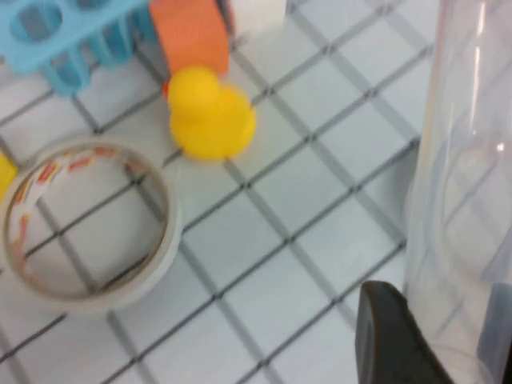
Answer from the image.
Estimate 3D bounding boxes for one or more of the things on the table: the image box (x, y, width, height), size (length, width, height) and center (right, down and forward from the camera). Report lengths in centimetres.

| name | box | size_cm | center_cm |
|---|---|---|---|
| yellow object | [168, 66, 88, 95] | [4.5, 3.7, 4.2] | [-2.3, -4.0, 26.5] |

